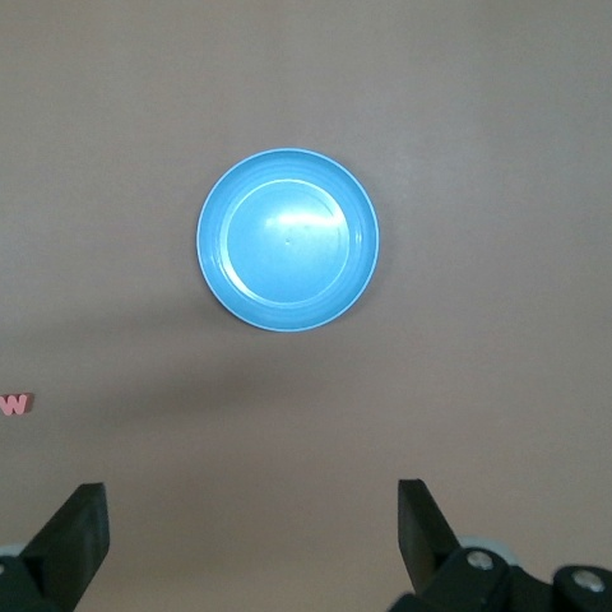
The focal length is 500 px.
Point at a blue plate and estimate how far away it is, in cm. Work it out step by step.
Position in the image: (288, 222)
Endpoints: (288, 149), (288, 330)
Size in the image = 330 - 149 = 181 px
Actual size ≈ 19.6 cm
Distance = focal length * actual size / size in the image = 500 * 19.6 / 181 = 54.1 cm
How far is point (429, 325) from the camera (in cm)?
56.7
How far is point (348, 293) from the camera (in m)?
0.545
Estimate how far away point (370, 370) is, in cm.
57.4
